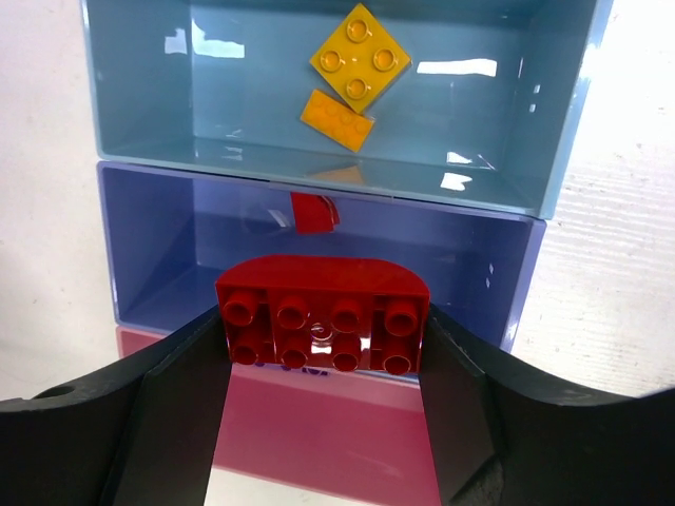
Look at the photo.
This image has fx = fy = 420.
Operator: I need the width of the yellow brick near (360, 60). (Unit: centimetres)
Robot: Around 3.0 centimetres
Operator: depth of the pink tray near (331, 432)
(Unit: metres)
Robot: Around 0.232 metres
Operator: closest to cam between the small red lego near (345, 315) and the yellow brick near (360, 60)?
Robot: The small red lego
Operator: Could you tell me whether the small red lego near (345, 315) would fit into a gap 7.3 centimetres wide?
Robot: Yes
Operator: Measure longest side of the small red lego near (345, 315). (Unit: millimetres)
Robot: Around 61 millimetres
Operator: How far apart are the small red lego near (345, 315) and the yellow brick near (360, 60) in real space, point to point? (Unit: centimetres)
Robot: Around 11.3 centimetres
